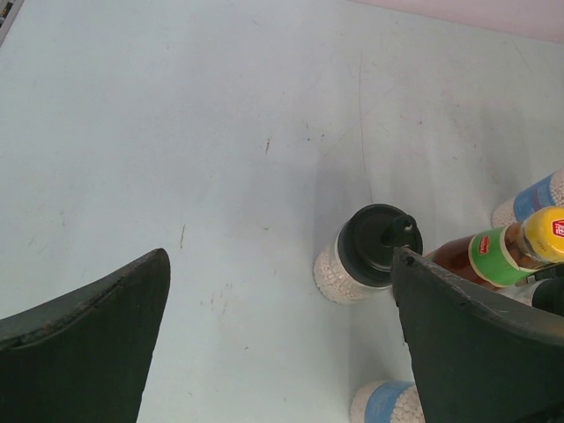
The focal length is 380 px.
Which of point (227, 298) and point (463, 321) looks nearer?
point (463, 321)

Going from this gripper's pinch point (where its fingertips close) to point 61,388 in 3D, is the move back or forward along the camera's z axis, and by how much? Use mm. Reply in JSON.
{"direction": "back", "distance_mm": 73}

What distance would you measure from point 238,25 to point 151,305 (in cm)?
46.1

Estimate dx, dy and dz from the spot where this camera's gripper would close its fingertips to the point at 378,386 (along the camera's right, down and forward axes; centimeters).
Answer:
(8.3, 13.1, 17.2)

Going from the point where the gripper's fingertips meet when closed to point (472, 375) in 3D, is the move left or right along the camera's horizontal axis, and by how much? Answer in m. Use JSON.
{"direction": "right", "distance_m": 0.045}

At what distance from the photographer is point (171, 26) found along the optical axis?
47.9 centimetres

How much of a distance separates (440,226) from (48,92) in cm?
46.2

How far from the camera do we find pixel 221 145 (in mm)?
423

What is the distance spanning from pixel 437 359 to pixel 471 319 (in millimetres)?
26

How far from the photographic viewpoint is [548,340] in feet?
0.203

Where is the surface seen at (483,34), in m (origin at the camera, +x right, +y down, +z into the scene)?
(0.300, -0.264, 0.560)

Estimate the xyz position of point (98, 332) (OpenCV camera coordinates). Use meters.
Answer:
(-0.045, 0.029, 0.091)

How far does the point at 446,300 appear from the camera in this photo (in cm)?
10.0

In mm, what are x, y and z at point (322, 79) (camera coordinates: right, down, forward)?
(51, -167, 481)

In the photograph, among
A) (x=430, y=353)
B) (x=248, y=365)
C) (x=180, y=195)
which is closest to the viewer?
(x=430, y=353)

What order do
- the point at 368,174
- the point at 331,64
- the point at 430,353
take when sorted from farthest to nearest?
the point at 331,64 > the point at 368,174 > the point at 430,353

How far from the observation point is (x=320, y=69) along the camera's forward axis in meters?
0.487

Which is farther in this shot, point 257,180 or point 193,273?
point 257,180

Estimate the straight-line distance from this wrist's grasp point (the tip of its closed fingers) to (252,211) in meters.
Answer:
0.251

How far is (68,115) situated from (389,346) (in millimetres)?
414

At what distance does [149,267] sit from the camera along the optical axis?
0.127 metres

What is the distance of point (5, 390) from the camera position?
6.1 cm

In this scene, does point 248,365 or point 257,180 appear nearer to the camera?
point 248,365

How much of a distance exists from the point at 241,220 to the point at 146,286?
0.883 feet

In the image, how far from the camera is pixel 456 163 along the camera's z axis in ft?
1.512

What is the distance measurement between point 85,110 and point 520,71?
0.582 metres

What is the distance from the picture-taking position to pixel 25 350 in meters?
0.065
